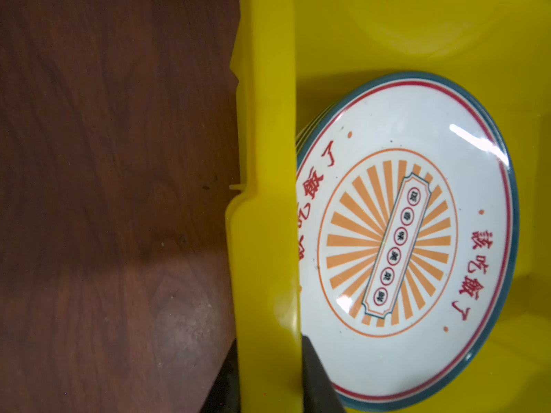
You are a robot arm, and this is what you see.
Along the camera's viewing axis, the spot at (74, 181) is 13 cm out.
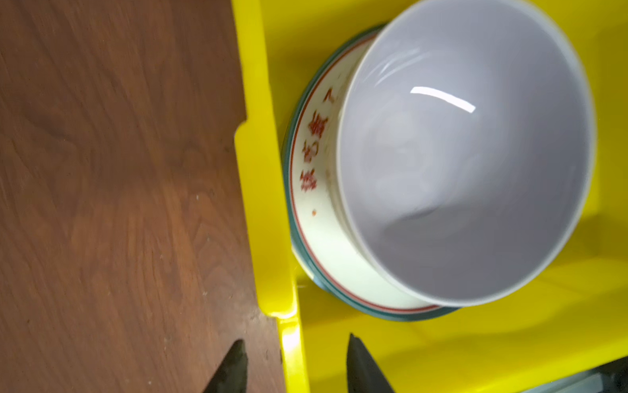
Along the camera's viewing axis, the spot at (23, 315) is 19 cm out.
